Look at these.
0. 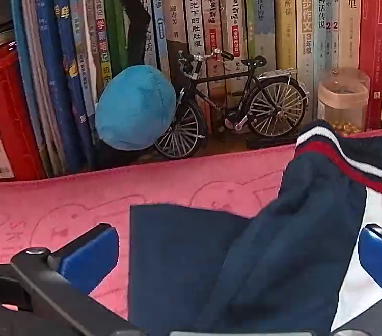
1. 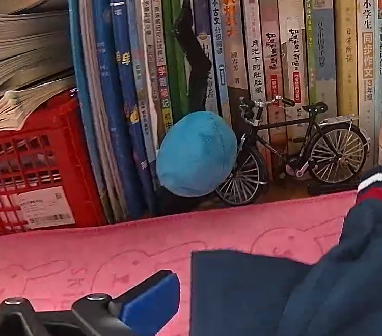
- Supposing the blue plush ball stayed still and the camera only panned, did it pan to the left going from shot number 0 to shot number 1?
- Yes.
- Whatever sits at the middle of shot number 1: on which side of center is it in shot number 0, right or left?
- Left.
